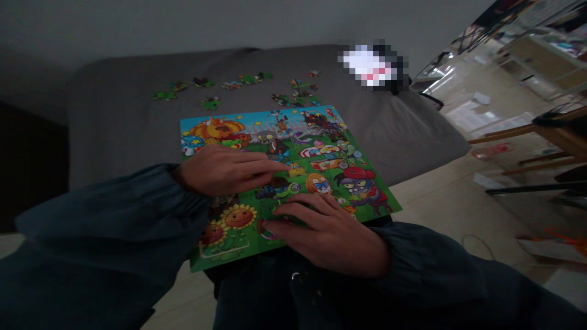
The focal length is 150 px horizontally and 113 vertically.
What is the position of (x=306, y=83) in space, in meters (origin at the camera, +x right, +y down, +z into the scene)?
(0.021, -0.256, 0.342)

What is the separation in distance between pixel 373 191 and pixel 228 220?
0.224 m

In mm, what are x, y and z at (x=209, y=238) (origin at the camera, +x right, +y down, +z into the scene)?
(-111, 121, 184)

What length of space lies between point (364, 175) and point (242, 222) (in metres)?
0.211

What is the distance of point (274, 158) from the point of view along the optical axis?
24.7cm

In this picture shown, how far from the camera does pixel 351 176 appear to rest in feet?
0.811

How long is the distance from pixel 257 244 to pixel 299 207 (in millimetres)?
90

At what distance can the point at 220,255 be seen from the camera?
0.177 meters

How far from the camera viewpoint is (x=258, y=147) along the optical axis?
25.4 cm

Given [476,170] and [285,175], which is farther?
[476,170]

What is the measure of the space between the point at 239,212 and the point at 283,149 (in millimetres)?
148

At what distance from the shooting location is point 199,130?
254mm

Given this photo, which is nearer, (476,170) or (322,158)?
(322,158)

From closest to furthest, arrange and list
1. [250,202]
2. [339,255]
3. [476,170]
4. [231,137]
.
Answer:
[339,255] → [250,202] → [231,137] → [476,170]

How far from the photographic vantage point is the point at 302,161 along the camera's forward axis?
25.0cm

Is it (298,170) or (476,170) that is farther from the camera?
(476,170)

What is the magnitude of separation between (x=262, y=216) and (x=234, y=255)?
6.3cm

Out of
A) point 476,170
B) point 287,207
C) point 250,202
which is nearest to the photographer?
point 287,207

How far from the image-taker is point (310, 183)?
9.19 inches

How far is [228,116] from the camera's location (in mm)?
277

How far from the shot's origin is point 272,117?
28.7cm

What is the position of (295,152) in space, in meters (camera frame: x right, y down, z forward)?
(-0.005, -0.031, 0.259)

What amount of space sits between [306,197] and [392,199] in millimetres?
153
